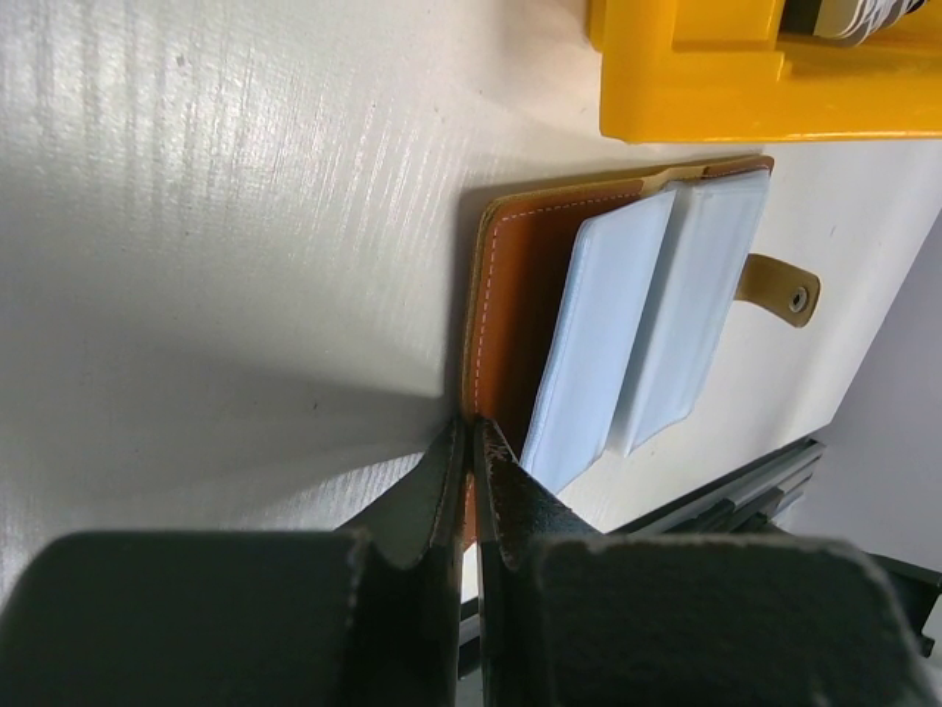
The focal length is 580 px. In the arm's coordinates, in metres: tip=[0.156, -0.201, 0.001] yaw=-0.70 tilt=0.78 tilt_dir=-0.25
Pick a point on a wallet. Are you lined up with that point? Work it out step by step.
Wallet: pixel (607, 280)
Where the gripper would land if it went straight down: (478, 418)
Error right in the image: about 0.041 m
Error up in the image: about 0.028 m
Image right, in the arm's axes = (cos(yaw), sin(yaw)) = (cos(-0.70), sin(-0.70)) = (0.765, -0.644)
Image up, in the arm's axes = (-sin(yaw), cos(yaw)) = (0.644, 0.765)
Move = error right * image right + error up * image up = 0.041 * (0.765, -0.644) + 0.028 * (0.644, 0.765) = (0.049, -0.005) m
New position = tip + move = (0.156, -0.201) + (0.049, -0.005) = (0.205, -0.206) m
Length of the move = sqrt(0.049^2 + (-0.005)^2) = 0.049 m
Lined up (within 0.02 m)? 0.049 >= 0.02, so no
